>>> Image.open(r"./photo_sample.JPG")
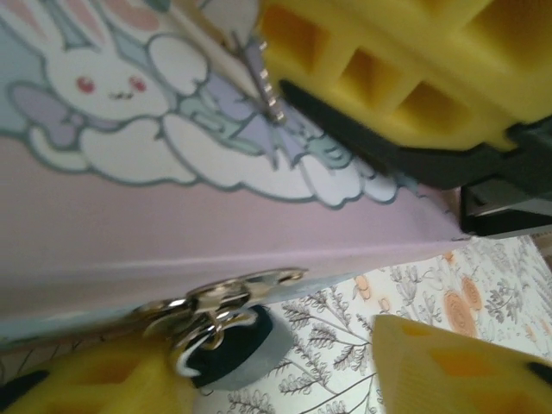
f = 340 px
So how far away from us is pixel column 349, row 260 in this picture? 6.2 centimeters
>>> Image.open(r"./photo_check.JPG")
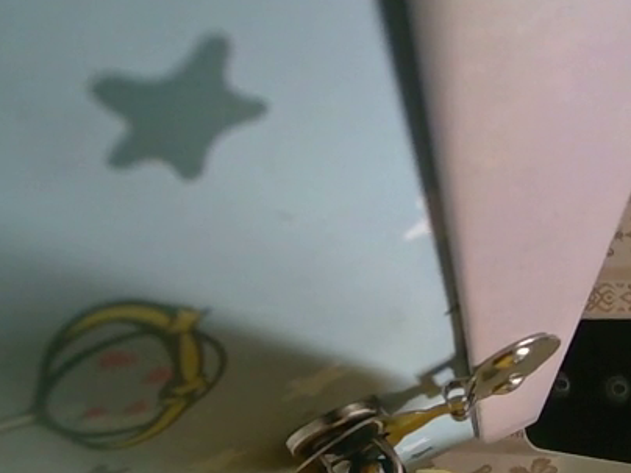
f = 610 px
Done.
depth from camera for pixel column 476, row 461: 64.1 centimeters
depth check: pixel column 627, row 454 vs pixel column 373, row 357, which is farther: Pixel column 627, row 454
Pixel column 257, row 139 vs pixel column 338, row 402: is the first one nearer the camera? Yes
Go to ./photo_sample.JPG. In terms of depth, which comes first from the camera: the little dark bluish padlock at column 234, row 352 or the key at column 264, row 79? The key
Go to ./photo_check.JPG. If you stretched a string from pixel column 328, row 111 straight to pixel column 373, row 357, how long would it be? 3.6 centimeters
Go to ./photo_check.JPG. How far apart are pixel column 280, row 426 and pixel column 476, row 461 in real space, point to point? 63.5 centimeters
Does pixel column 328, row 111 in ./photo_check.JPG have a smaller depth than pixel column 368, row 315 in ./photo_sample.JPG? Yes
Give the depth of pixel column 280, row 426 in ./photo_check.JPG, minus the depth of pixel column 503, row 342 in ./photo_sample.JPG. -19.0 centimeters
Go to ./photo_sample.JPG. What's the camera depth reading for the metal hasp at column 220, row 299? 6.0 centimeters
